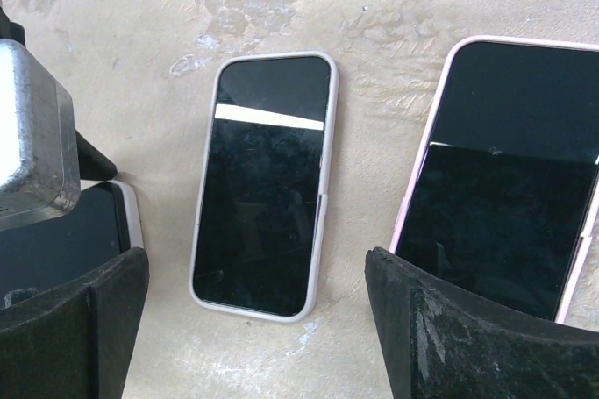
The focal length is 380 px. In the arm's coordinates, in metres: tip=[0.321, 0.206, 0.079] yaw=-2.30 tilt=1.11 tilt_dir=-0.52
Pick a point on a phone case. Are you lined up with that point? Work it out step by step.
Phone case: at (241, 311)
Going straight down, the gripper lands at: (300, 262)
Gap right in the image ≈ -0.034 m
Gap up in the image ≈ -0.026 m
Image right, in the arm's axes = (cos(yaw), sin(yaw)) = (cos(-2.30), sin(-2.30)) = (-0.666, -0.746)
Image up, in the arm's axes = (-sin(yaw), cos(yaw)) = (0.746, -0.666)
Move = gap right × image right + gap up × image up = -0.034 × (-0.666, -0.746) + (-0.026) × (0.746, -0.666) = (0.003, 0.043) m
New position = tip + move = (0.321, 0.206) + (0.003, 0.043) = (0.324, 0.249) m
Length of the move = √(0.003² + 0.043²) = 0.043 m
Lined up (within 0.02 m)? 0.043 ≥ 0.02, so no
